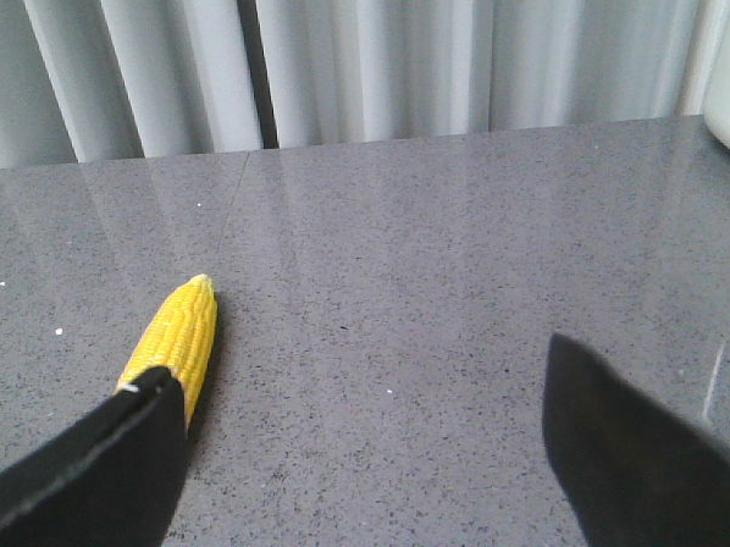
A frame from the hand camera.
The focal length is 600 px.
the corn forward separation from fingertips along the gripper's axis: 10.0 in
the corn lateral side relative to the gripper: left
